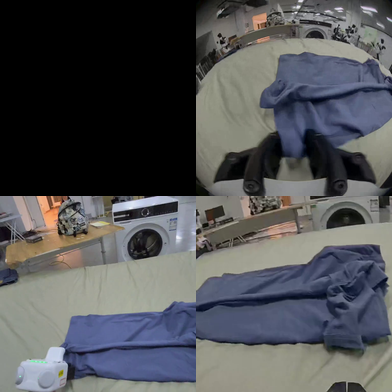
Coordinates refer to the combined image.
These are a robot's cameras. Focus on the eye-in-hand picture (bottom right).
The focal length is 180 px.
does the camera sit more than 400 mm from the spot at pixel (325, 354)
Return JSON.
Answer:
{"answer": false}
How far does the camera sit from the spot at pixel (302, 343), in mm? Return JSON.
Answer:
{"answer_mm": 282}
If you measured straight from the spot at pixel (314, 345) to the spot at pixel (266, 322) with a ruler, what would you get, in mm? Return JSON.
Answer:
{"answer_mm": 115}
